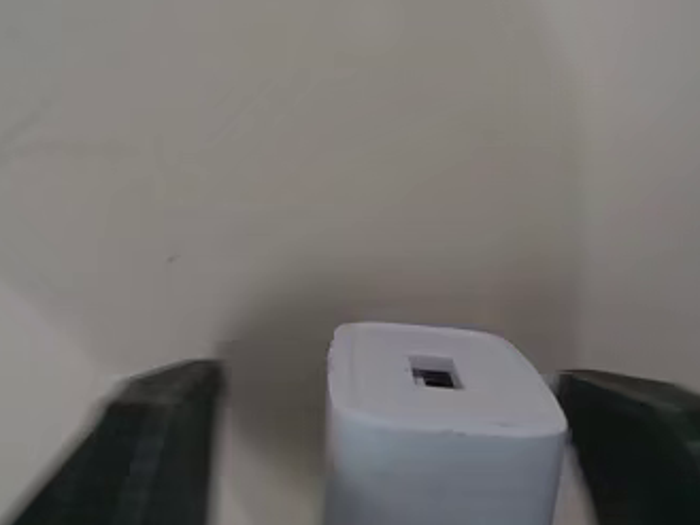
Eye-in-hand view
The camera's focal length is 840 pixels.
closer one (the charger at pixel column 439, row 517, point column 71, row 351)	charger at pixel column 439, row 517
point column 1, row 166 camera distance (cm)	10.0
the charger at pixel column 439, row 517 distance from point column 352, row 105 (cm)	4.9
range to point column 18, row 260 (cm)	10.1
